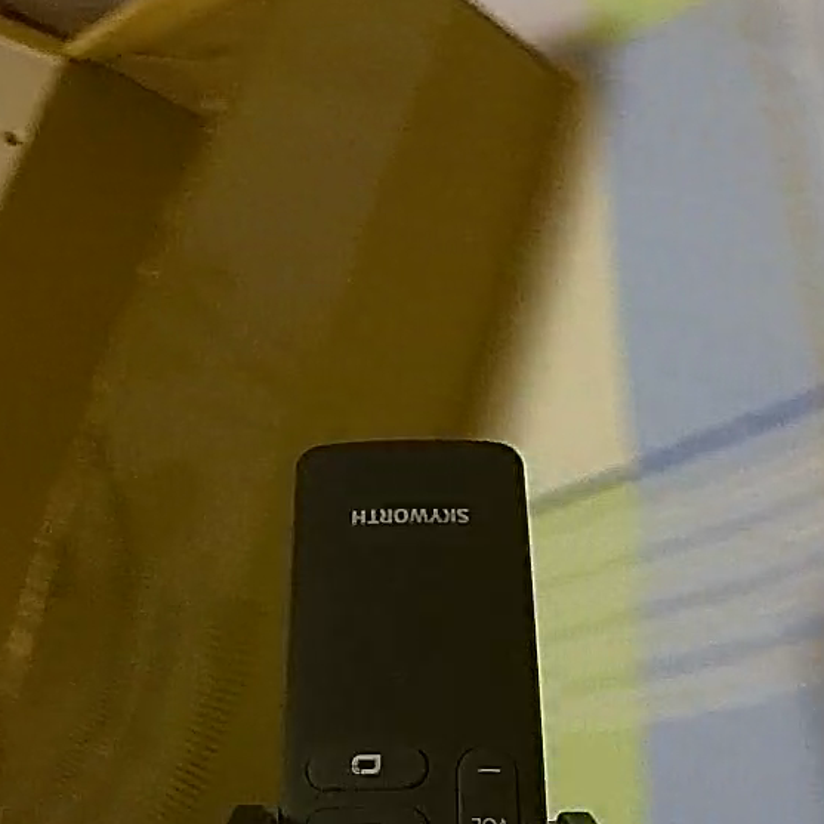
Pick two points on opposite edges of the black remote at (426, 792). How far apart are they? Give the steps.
Physical size ≈ 3.4 cm
Edge pixels: (283, 794), (545, 792)
Size in the image = √((545 − 283)² + (794 − 792)²) = 262 px
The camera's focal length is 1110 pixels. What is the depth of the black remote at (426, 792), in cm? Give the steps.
Depth = focal length × physical size ÷ size in the image = 1110 × 3.4 ÷ 262 = 14.4 cm
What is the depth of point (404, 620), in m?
0.154
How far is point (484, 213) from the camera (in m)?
0.372
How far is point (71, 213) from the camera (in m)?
0.481
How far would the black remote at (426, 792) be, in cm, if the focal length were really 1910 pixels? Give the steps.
Depth = focal length × physical size ÷ size in the image = 1910 × 3.4 ÷ 262 = 24.8 cm
